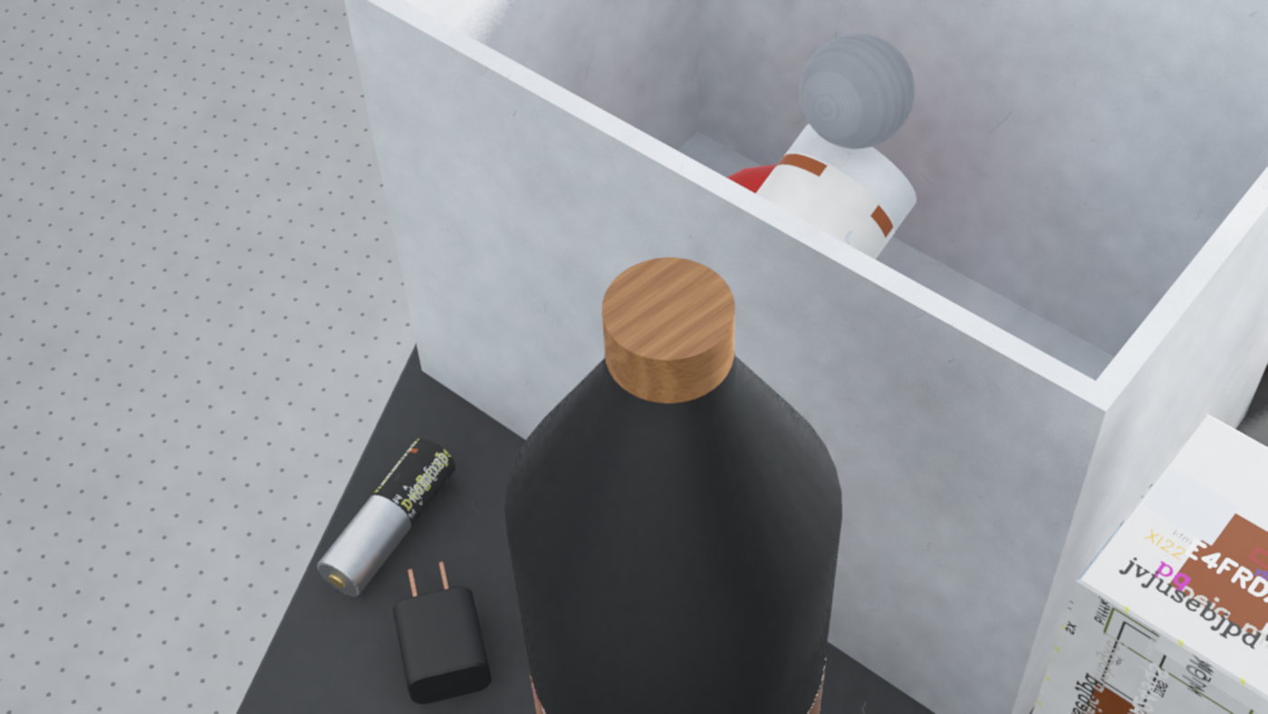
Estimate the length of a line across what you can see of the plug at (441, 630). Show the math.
Physical span ≈ 3.1 cm
Opposite edges: (399, 640), (478, 623)
Span in pixels = √((478 - 399)² + (640 - 623)²) = 81 px
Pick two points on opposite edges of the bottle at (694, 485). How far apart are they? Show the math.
Physical span ≈ 8.6 cm
Opposite edges: (507, 485), (840, 485)
Span in pixels = 840 - 507 = 333 px
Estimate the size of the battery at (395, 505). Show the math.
Physical span ≈ 7.3 cm
Opposite edges: (333, 585), (442, 447)
Span in pixels = √((442 - 333)² + (585 - 447)²) = 176 px
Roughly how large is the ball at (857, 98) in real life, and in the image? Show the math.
Physical span ≈ 4.1 cm
Opposite edges: (857, 33), (857, 148)
Span in pixels = 148 - 33 = 115 px
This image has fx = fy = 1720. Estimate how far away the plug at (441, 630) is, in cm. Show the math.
Distance = focal length · physical span / span in pixels = 1720 · 3.1 / 81 = 65.8 cm
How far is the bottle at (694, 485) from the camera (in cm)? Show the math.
Distance = focal length · physical span / span in pixels = 1720 · 8.6 / 333 = 44.4 cm
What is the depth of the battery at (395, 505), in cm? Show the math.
Distance = focal length · physical span / span in pixels = 1720 · 7.3 / 176 = 71.3 cm
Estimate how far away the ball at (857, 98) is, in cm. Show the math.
Distance = focal length · physical span / span in pixels = 1720 · 4.1 / 115 = 61.3 cm
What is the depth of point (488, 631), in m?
0.689
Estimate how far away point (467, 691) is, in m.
0.670
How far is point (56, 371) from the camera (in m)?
1.841
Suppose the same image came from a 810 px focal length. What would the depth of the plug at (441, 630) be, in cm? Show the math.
Distance = focal length · physical span / span in pixels = 810 · 3.1 / 81 = 31.0 cm
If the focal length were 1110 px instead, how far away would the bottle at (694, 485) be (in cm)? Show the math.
Distance = focal length · physical span / span in pixels = 1110 · 8.6 / 333 = 28.7 cm
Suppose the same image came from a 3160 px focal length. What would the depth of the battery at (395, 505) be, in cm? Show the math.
Distance = focal length · physical span / span in pixels = 3160 · 7.3 / 176 = 131.1 cm
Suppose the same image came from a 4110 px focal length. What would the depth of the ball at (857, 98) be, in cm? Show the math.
Distance = focal length · physical span / span in pixels = 4110 · 4.1 / 115 = 146.5 cm
